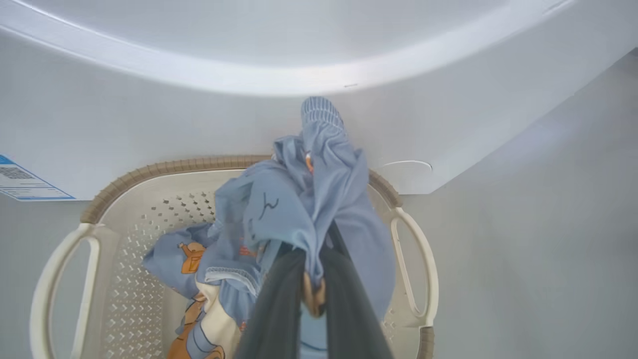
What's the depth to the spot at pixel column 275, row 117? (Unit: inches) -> 8.0 inches.
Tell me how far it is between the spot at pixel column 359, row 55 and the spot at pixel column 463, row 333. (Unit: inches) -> They're about 15.0 inches apart.
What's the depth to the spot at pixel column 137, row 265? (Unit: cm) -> That's 23.8 centimetres.
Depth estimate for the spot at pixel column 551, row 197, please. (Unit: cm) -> 48.7 centimetres.
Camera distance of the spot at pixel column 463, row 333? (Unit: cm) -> Approximately 33.2 centimetres.
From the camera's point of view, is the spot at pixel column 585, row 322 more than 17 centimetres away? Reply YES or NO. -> YES
